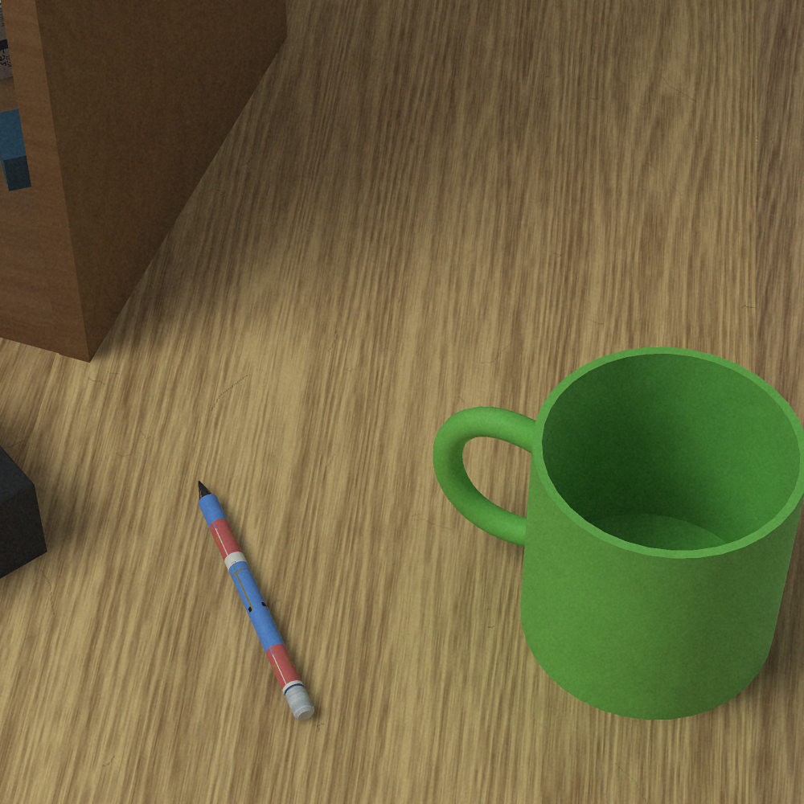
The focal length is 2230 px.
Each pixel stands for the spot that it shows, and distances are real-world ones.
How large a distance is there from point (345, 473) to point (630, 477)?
0.342ft

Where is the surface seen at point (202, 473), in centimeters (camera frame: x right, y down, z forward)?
(-7.2, 2.6, 80.1)

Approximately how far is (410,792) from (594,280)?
240 millimetres

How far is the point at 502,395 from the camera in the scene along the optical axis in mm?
826

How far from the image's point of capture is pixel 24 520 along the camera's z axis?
0.757m

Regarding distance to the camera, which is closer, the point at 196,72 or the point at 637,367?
the point at 637,367

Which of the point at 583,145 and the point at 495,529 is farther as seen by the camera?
the point at 583,145

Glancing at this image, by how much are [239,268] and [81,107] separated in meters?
0.123

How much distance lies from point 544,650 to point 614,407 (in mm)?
84

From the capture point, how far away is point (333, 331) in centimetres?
84.7

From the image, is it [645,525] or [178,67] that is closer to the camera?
[645,525]

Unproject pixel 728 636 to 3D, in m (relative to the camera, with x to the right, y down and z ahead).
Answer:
(0.103, 0.074, 0.705)

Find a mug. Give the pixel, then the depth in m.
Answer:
(654, 486), 0.772 m

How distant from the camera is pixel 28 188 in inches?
34.67

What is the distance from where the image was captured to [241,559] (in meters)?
0.767

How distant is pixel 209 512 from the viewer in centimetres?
78.1

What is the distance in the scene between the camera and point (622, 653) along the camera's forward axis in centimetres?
70.8

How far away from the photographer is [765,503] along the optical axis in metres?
0.740
